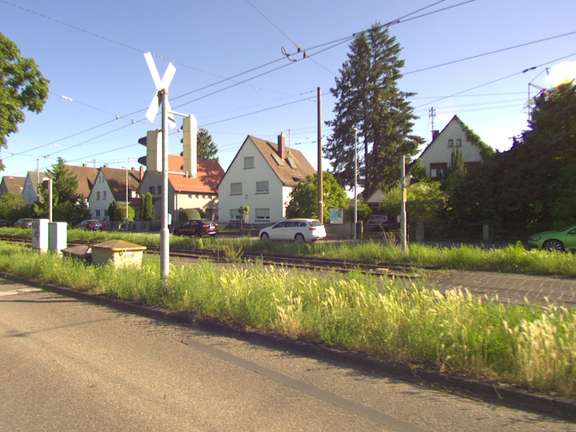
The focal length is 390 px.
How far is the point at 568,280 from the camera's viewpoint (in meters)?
9.65

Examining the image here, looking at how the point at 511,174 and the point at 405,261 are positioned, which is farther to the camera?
the point at 511,174

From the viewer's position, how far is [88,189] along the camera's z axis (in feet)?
224

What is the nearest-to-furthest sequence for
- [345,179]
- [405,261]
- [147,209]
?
[405,261] < [147,209] < [345,179]

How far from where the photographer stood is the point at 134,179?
62.2m

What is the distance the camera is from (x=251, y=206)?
133 feet

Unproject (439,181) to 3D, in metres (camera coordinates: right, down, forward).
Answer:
(12.83, -2.87, 34.58)

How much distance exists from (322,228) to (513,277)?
47.5 ft

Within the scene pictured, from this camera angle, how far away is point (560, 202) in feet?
67.0

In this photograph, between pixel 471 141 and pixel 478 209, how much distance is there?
51.4 ft

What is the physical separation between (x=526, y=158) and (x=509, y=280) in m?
14.8

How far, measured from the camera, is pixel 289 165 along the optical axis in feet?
144

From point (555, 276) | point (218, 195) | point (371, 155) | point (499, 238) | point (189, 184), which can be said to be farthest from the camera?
point (371, 155)

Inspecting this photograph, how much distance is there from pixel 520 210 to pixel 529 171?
2267 millimetres

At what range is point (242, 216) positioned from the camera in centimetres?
4137

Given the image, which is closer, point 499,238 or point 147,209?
point 499,238

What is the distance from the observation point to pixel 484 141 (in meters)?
34.7

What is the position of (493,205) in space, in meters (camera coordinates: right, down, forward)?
(10.53, -0.56, 21.25)

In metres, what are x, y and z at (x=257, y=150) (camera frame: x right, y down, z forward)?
(-3.19, -6.55, 40.15)

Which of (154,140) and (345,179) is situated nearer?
(154,140)

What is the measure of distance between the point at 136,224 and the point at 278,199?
1640 centimetres

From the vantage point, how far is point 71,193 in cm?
6044

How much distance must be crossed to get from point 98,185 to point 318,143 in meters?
44.7
